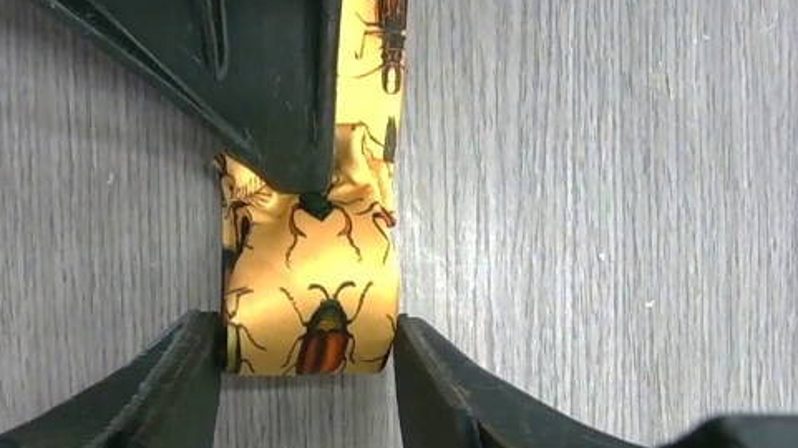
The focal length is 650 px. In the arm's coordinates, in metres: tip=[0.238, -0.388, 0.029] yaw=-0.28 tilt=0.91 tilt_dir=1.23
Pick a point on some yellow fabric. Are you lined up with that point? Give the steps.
Yellow fabric: at (311, 264)
Spot straight below the gripper: (307, 330)
Error right in the picture ≈ 0.000 m
Error up in the picture ≈ 0.015 m
Picture right, in the arm's axes = (cos(yaw), sin(yaw)) = (cos(-0.28), sin(-0.28)) = (0.961, -0.276)
Picture up, in the arm's axes = (-sin(yaw), cos(yaw)) = (0.276, 0.961)
Move = error right · picture right + error up · picture up = 0.000 · (0.961, -0.276) + 0.015 · (0.276, 0.961) = (0.004, 0.014) m
New position = tip + move = (0.238, -0.388) + (0.004, 0.014) = (0.242, -0.374) m
Distance to move = √(0.004² + 0.014²) = 0.015 m
Lined up (within 0.02 m)? 0.015 < 0.02, so yes
